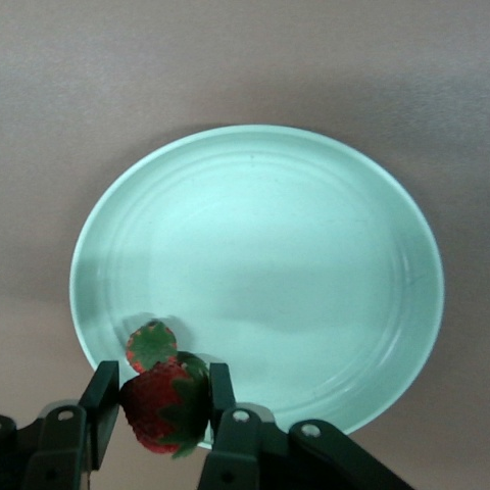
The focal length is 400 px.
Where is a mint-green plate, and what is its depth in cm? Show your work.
Location: (285, 257)
Opposite edges: (89, 217), (439, 324)
Apparent span = √((439 − 89)² + (324 − 217)²) = 366 px
Real span ≈ 19.1 cm
Distance from the camera = focal length × real span / apparent span = 400 × 19.1 / 366 = 20.9 cm
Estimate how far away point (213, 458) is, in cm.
9.1
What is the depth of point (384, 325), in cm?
22.4
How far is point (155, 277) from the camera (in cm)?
23.7
